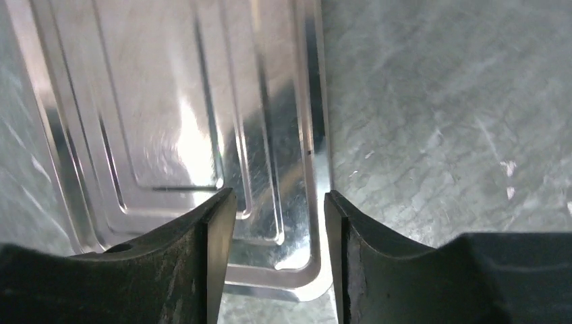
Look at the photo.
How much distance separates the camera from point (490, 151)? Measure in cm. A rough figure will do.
about 17 cm
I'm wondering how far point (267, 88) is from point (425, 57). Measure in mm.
about 98 mm
